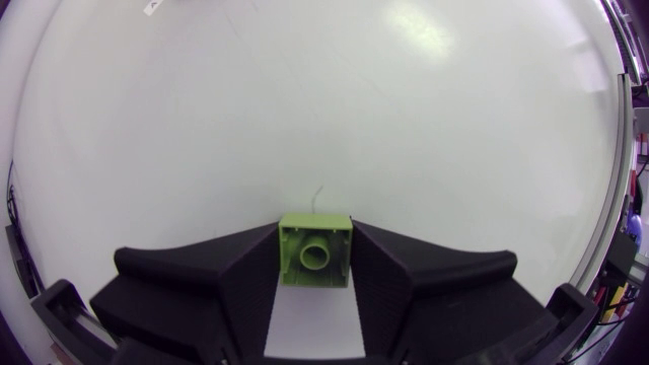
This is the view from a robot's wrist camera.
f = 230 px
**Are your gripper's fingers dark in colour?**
Yes, the gripper's fingers are black.

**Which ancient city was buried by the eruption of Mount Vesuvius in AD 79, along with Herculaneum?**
Pompeii

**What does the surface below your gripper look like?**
It is a smooth, shiny white surface with a few faint marks.

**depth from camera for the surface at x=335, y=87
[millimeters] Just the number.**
113

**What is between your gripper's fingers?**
A green toy brick

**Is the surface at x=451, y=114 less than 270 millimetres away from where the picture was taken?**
Yep.

